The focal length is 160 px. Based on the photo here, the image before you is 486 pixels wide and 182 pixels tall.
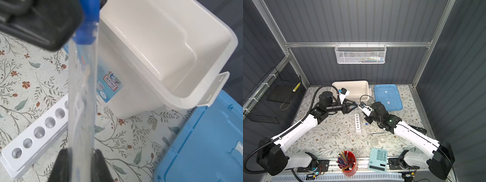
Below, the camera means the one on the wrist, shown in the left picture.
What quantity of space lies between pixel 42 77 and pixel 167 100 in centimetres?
25.0

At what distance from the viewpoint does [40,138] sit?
0.236m

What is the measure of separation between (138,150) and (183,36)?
250 millimetres

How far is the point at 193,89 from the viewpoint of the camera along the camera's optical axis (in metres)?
0.238

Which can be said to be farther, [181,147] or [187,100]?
[181,147]

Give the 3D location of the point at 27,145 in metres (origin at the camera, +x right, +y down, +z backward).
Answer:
(-0.145, 0.079, -0.231)

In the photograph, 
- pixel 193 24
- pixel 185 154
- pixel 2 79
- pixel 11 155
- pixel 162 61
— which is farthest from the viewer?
pixel 162 61

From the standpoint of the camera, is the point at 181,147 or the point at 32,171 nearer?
the point at 32,171

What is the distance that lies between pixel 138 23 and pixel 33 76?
0.962 ft

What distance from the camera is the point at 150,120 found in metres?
0.402

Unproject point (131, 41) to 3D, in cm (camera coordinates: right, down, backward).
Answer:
(2.5, -13.5, -46.4)

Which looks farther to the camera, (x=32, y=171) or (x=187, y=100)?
(x=32, y=171)

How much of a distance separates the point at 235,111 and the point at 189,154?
0.209 m

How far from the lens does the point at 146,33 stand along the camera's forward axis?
426 millimetres

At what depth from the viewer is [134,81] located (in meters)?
0.244

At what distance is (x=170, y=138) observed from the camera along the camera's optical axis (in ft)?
1.333

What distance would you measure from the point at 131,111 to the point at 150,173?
12.7 cm

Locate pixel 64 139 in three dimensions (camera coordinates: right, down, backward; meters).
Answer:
(-0.108, 0.086, -0.299)

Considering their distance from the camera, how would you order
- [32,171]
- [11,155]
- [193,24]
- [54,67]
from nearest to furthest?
[11,155], [32,171], [54,67], [193,24]

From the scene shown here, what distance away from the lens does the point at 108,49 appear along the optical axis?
0.777ft

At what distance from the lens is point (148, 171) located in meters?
0.354

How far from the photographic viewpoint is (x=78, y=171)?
8.4 cm

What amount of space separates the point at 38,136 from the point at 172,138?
0.952 feet
